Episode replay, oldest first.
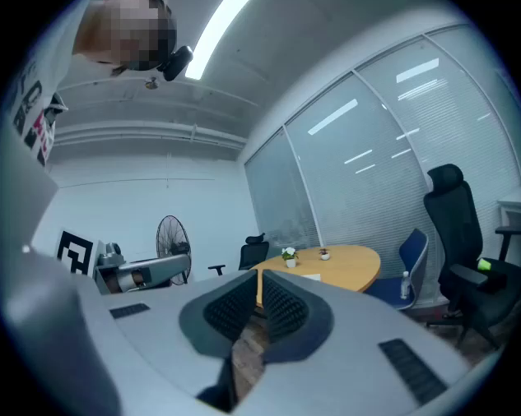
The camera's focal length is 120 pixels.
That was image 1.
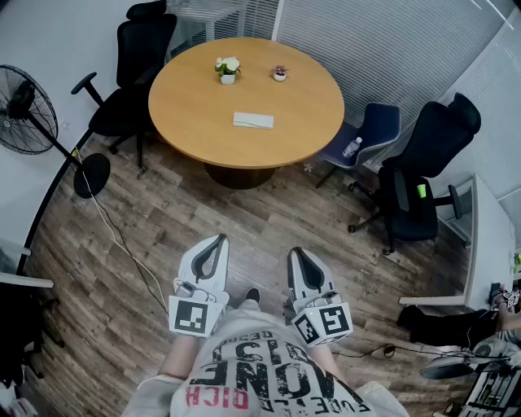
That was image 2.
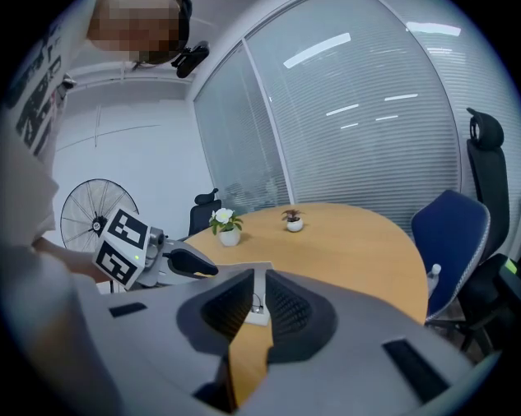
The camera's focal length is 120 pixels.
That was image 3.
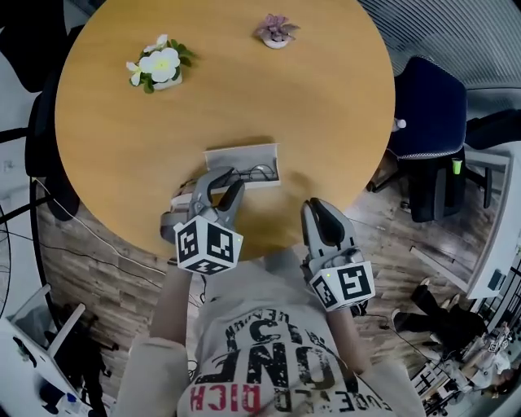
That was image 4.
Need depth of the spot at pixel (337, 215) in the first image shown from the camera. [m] Roughly 1.13 m
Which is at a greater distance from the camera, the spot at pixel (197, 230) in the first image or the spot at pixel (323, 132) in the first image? The spot at pixel (197, 230) in the first image
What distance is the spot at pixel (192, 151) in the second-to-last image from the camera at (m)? Roughly 1.47 m
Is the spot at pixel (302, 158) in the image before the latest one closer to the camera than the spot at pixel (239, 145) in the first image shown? Yep
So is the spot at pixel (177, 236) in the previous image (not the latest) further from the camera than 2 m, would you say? Nope
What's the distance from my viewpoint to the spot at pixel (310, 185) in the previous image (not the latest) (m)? Roughly 0.79 m
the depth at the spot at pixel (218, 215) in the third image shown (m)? Roughly 0.44 m
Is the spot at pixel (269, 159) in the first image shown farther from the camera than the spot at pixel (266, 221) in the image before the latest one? Yep
